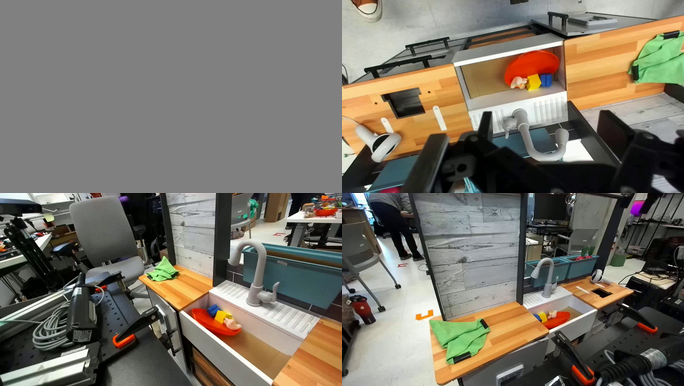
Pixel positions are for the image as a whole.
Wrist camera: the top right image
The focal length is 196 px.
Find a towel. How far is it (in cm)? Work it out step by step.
Position in the image: (660, 63)
Endpoints: (655, 35), (655, 82)
Size in the image = 82 - 35 = 47 px
Physical size ≈ 16.0 cm
Distance from the camera = focal length · physical size / size in the image = 196 · 16.0 / 47 = 66.7 cm
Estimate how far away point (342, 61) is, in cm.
110.0
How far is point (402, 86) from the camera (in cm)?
57.6
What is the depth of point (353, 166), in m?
0.586
